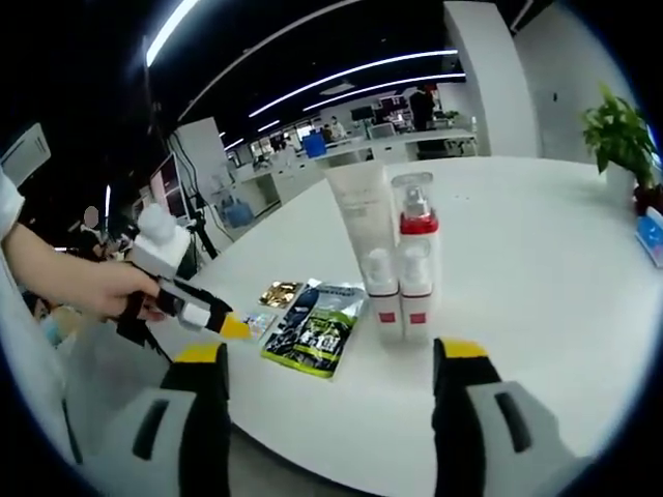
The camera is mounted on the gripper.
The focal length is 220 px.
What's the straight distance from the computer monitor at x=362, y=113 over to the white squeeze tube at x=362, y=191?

535.9 cm

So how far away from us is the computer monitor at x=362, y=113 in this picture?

446.2 cm

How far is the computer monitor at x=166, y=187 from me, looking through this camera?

59.8 cm

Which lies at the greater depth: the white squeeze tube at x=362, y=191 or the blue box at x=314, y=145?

the blue box

